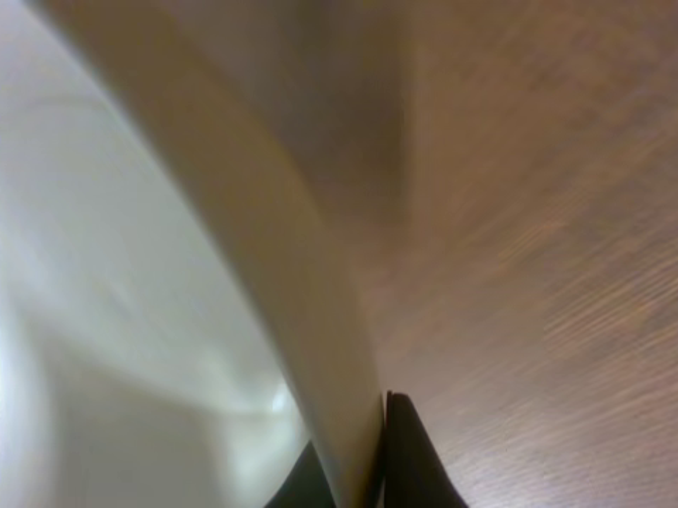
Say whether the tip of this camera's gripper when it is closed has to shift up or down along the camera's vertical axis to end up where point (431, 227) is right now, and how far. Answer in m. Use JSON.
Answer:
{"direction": "up", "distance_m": 0.044}

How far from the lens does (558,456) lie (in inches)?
6.77

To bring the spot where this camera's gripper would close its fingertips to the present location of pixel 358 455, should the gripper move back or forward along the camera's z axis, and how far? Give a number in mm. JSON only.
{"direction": "back", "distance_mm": 23}

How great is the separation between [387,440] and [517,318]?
102mm

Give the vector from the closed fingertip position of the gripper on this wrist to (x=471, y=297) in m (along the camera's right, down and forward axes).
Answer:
(0.046, -0.018, 0.075)

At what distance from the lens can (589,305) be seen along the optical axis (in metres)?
0.146

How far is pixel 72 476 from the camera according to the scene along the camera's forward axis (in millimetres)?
152

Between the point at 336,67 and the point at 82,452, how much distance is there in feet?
0.520

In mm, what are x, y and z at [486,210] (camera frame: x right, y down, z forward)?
(51, -15, 155)

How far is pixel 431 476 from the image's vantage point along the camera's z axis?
0.062m

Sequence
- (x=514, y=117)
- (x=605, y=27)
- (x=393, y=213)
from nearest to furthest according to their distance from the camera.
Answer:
(x=605, y=27)
(x=514, y=117)
(x=393, y=213)

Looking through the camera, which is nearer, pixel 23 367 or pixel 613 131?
pixel 613 131

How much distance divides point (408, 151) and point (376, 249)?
0.142 feet

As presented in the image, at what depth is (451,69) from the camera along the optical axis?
14.6 centimetres

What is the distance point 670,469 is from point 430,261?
0.351 ft

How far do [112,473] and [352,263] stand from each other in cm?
11.4

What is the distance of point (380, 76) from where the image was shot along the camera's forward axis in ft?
0.526

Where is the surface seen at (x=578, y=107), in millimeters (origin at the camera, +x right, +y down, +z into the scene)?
(69, -42, 129)

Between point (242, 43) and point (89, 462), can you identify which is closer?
point (89, 462)

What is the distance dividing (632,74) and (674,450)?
121mm

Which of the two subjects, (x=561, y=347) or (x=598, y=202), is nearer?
(x=598, y=202)

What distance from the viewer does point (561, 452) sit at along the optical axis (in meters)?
0.171

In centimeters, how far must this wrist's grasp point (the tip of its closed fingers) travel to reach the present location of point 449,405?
11.2

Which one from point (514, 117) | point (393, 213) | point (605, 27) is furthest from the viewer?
point (393, 213)

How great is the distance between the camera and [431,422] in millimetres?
203

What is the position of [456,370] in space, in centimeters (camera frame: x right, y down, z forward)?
(4.8, 4.8, 18.6)

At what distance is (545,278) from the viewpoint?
0.496 ft
